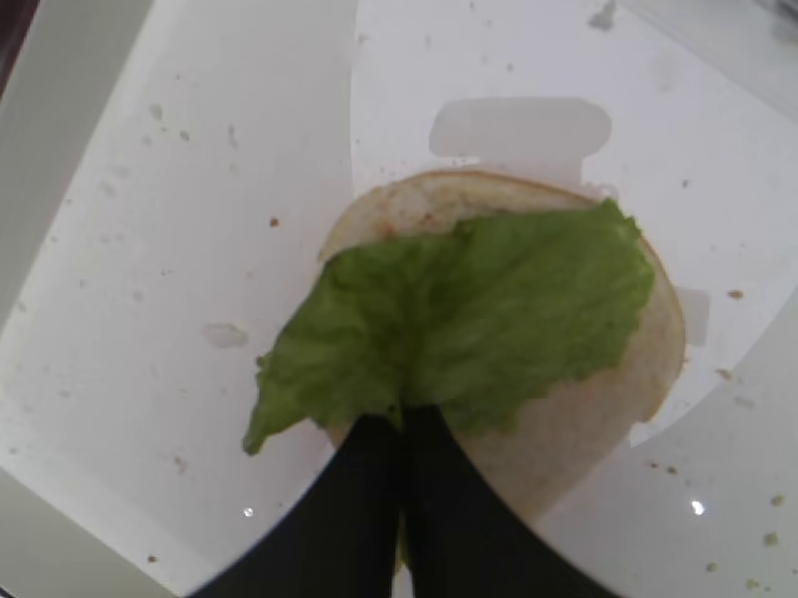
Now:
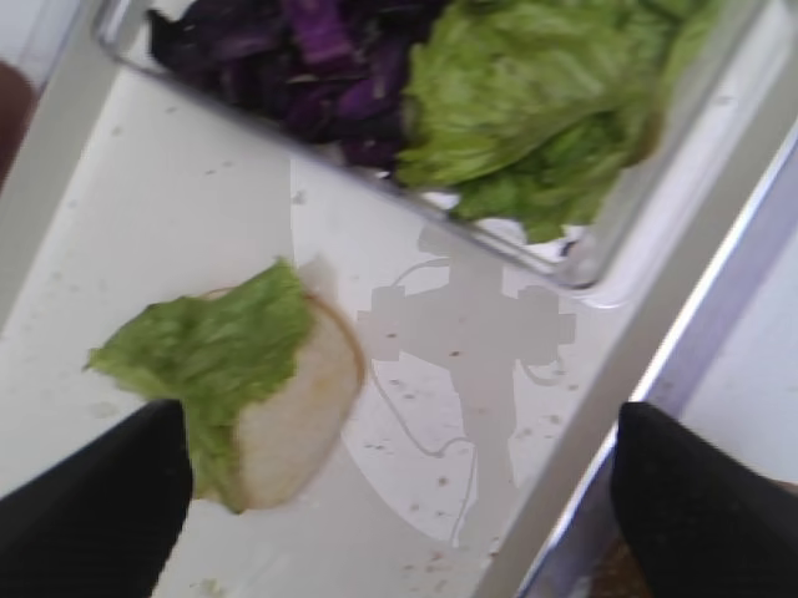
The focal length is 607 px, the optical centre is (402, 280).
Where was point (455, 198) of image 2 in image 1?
out of view
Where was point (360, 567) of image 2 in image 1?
out of view
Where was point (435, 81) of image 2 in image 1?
out of view
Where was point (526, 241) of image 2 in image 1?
out of view
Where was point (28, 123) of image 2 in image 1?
out of view
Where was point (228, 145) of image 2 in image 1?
out of view
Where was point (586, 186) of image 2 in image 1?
out of view
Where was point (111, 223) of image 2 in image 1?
[256, 28]
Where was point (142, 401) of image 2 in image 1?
[280, 333]
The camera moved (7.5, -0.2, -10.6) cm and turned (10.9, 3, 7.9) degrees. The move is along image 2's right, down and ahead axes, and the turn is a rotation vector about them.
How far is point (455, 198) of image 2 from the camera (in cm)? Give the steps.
In image 1: out of view, so can't triangulate
Depth ≈ 23.6 cm
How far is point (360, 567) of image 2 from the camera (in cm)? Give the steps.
In image 1: out of view, so can't triangulate
Depth ≈ 25.6 cm
